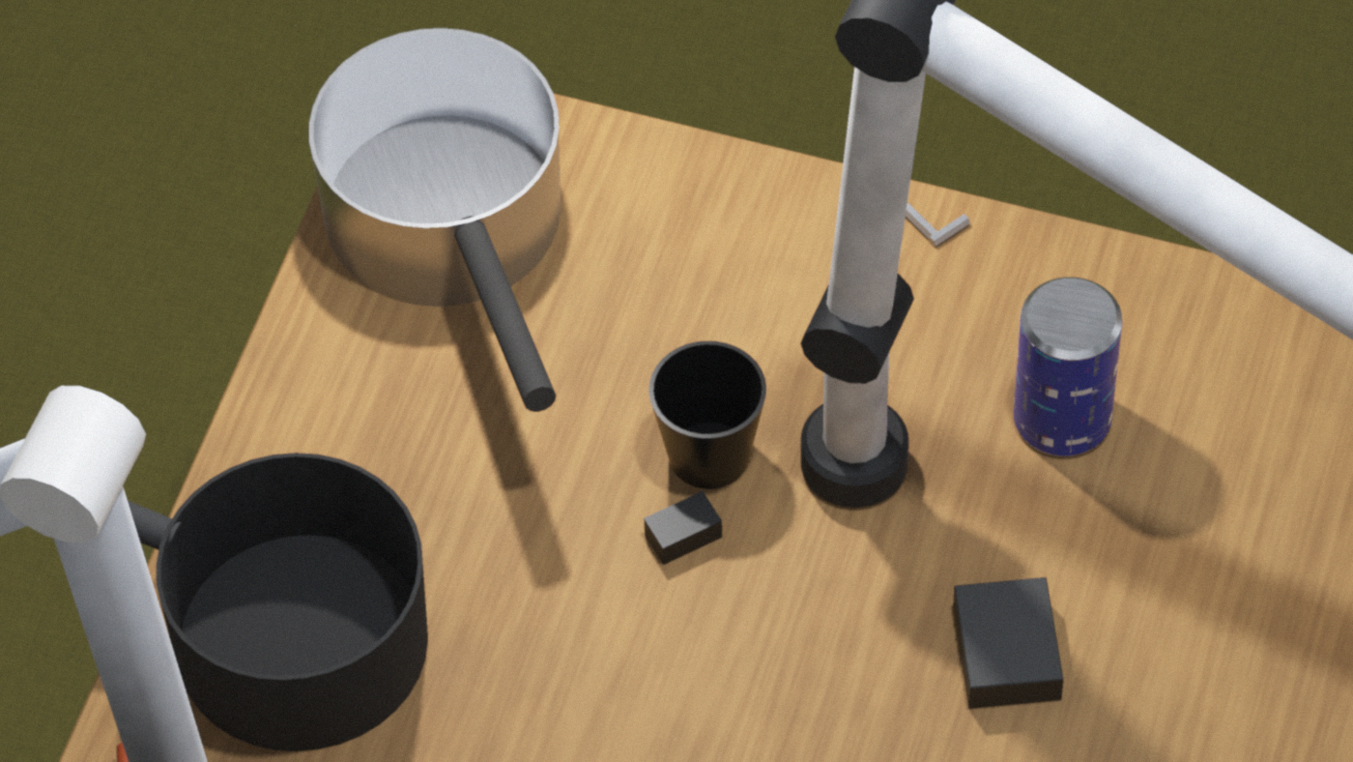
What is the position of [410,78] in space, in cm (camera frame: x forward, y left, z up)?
(319.1, 18.5, 21.0)

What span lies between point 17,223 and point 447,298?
938mm

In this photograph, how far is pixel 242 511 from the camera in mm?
2993

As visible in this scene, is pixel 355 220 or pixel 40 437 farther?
pixel 355 220

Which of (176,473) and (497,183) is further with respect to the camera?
(176,473)

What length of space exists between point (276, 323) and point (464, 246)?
6.44 inches

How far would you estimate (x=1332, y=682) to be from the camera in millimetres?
2960

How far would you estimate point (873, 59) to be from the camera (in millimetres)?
2645

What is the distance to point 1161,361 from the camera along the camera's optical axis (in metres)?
3.103

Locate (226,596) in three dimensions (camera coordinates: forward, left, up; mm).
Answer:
(3008, 295, -141)

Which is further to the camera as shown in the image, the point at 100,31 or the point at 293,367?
the point at 100,31

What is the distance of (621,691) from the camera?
2.966 metres

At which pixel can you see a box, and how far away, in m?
[1007,642], 2.949 m

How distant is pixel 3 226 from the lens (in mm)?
3969

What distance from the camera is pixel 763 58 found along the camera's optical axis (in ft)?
13.309

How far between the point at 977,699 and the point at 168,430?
3.630 ft

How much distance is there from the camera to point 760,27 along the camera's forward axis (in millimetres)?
4076

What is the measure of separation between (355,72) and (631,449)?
33.1 centimetres
